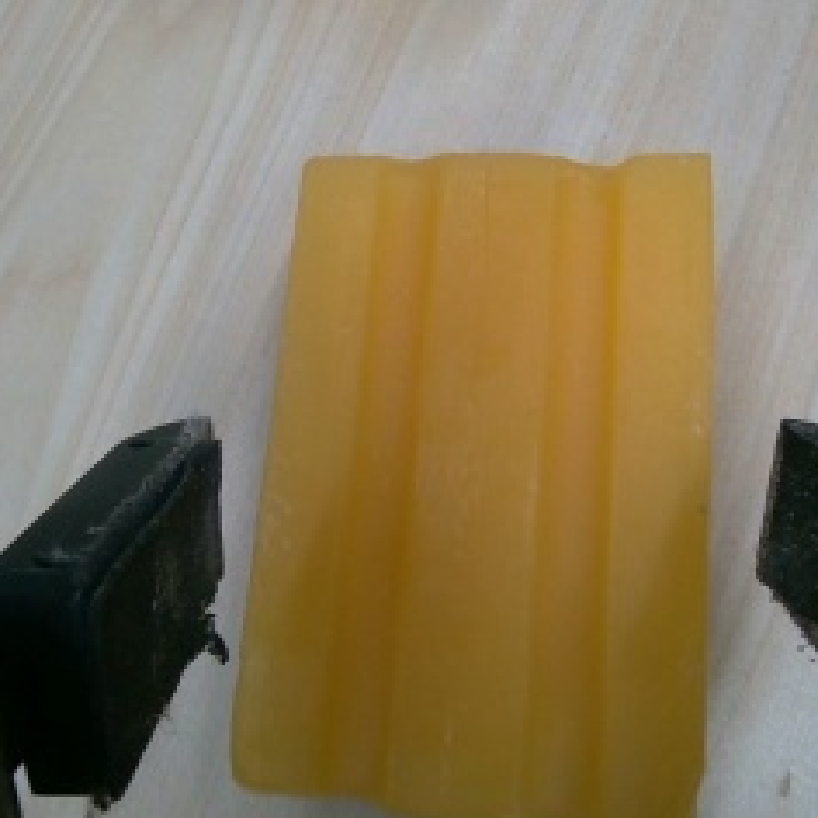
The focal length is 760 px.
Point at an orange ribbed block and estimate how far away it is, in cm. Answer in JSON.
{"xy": [473, 636], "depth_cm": 11.2}
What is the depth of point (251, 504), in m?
0.15
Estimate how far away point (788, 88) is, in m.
0.15
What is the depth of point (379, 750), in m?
0.11
